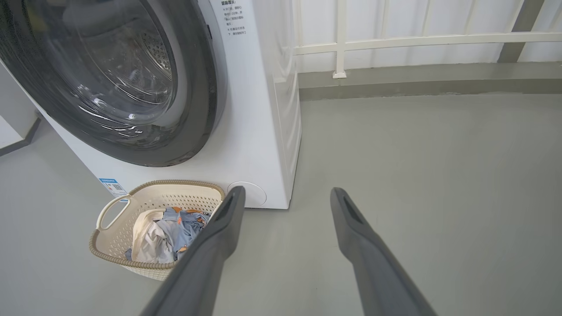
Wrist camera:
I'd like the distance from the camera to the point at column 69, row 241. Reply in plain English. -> The point at column 69, row 241 sits about 63.0 cm away.
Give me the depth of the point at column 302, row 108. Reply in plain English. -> Estimated at 108.3 cm.
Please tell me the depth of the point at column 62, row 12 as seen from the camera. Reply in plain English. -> The depth is 37.3 cm.
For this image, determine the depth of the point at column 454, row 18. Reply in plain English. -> Estimated at 93.3 cm.
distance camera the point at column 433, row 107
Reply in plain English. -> About 93.6 cm.
